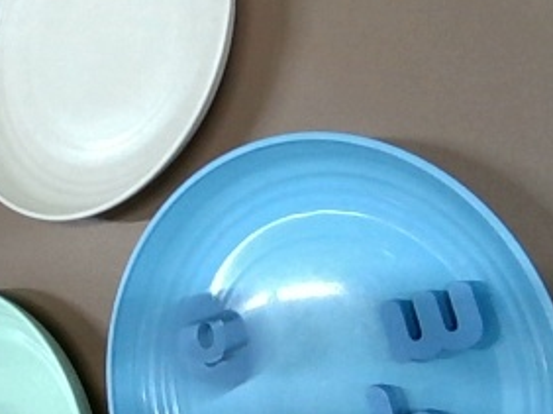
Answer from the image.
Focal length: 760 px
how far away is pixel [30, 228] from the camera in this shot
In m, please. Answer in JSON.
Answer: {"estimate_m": 0.42}
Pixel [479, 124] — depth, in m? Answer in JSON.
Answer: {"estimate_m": 0.30}
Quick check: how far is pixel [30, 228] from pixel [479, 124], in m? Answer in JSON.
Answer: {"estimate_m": 0.25}
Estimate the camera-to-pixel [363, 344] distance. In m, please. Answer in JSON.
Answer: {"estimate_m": 0.31}
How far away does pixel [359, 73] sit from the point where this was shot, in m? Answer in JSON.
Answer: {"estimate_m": 0.32}
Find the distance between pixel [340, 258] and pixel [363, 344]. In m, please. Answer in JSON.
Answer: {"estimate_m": 0.04}
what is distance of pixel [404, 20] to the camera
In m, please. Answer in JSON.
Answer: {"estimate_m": 0.31}
